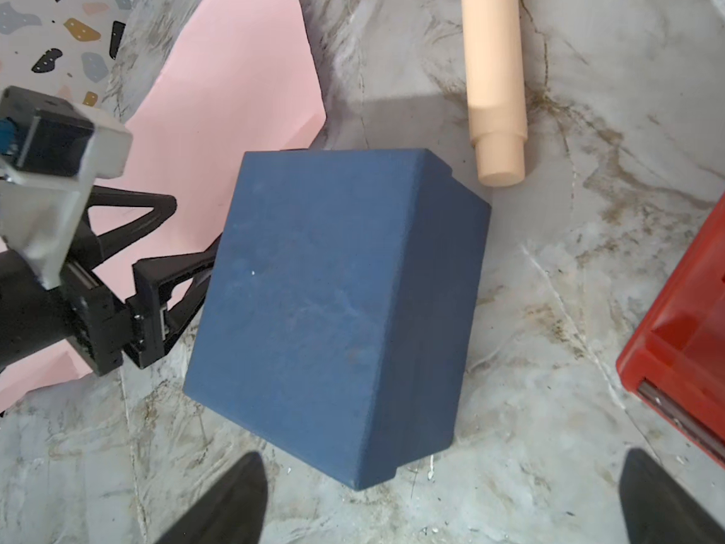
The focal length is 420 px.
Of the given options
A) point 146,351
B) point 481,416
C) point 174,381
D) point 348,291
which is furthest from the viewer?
point 174,381

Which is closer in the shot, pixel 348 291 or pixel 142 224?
pixel 348 291

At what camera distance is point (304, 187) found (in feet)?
0.723

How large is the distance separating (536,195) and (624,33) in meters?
0.093

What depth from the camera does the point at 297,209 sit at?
0.725 ft

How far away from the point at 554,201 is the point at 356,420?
0.138 m

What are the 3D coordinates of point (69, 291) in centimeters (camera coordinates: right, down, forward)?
(-15.8, 0.8, 27.4)

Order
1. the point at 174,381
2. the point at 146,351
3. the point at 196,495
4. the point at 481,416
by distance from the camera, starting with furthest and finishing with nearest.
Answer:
the point at 174,381, the point at 196,495, the point at 146,351, the point at 481,416

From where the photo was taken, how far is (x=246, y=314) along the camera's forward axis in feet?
0.765

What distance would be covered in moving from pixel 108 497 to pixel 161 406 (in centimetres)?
9.9

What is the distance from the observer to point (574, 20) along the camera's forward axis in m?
0.210

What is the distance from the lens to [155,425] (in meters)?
0.416

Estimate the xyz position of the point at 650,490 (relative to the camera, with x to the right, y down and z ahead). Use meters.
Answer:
(0.055, 0.039, 0.076)

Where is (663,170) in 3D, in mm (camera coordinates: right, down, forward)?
(140, -44, 173)

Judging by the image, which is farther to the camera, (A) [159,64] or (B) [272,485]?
(A) [159,64]

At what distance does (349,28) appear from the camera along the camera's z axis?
0.338m

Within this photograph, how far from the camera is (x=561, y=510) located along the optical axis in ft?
0.614

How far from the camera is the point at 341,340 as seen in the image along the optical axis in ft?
0.615

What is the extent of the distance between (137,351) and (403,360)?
0.195m

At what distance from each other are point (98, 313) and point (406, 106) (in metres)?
0.215

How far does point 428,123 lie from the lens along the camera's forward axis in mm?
270

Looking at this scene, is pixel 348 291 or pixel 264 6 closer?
pixel 348 291

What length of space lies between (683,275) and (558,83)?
13.4 cm
